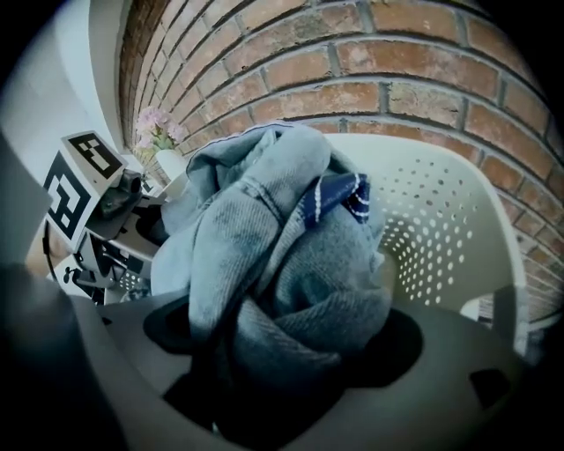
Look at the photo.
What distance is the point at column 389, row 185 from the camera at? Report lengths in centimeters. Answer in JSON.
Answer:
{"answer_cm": 9}
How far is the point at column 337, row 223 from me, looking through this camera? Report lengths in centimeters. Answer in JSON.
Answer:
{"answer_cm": 7}
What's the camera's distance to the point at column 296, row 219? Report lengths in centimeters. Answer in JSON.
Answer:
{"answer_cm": 7}
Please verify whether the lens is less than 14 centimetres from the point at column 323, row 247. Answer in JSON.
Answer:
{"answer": true}
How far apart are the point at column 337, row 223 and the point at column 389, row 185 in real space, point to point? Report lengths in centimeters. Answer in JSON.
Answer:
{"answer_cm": 7}
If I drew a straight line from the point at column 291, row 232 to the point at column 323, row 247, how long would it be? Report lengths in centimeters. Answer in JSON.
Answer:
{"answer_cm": 2}
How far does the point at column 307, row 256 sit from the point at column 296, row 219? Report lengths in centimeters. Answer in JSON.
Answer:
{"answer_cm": 2}
